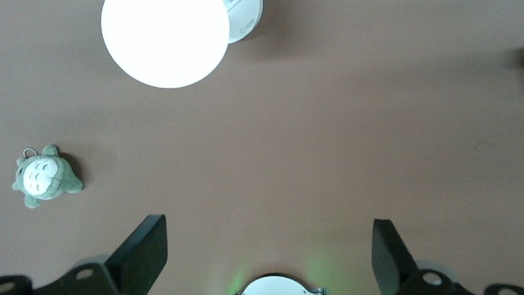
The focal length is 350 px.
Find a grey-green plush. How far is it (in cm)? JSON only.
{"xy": [45, 176], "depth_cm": 59.1}
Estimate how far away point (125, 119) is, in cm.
61.1
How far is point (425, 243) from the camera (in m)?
0.673
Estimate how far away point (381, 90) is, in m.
0.574
